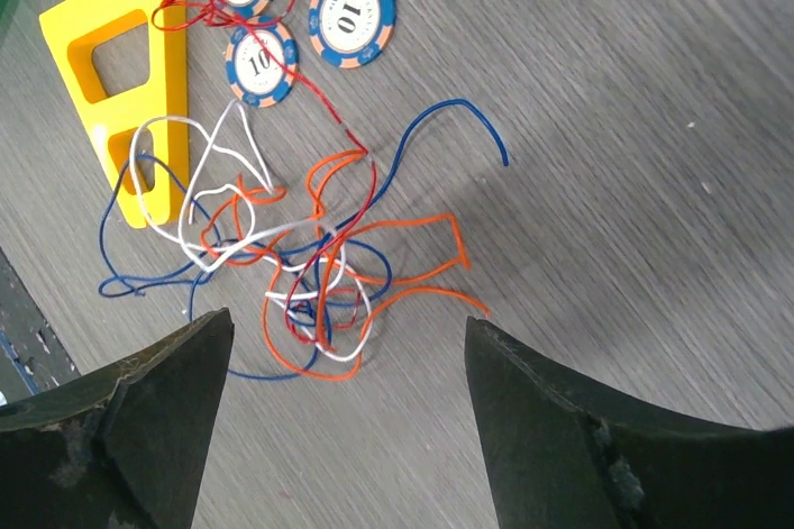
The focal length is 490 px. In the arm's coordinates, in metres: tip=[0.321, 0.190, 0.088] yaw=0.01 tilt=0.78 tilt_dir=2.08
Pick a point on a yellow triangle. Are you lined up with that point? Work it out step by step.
Yellow triangle: at (83, 23)
Spot straight below the gripper: (422, 275)
Gap right in the picture ~ -0.184 m
Gap up in the picture ~ 0.121 m
Picture right, in the arm's axes = (cos(yaw), sin(yaw)) = (cos(0.01), sin(0.01)) = (1.000, 0.010)
Picture up, in the arm's axes = (-sin(yaw), cos(yaw)) = (-0.010, 1.000)
Move = gap right * picture right + gap up * picture up = -0.184 * (1.000, 0.010) + 0.121 * (-0.010, 1.000) = (-0.185, 0.119) m
Goal = tip + move = (0.321, 0.190) + (-0.185, 0.119) = (0.136, 0.309) m
Distance to move = sqrt((-0.185)**2 + 0.119**2) = 0.220 m
Lined up (within 0.02 m)? 0.220 >= 0.02, so no
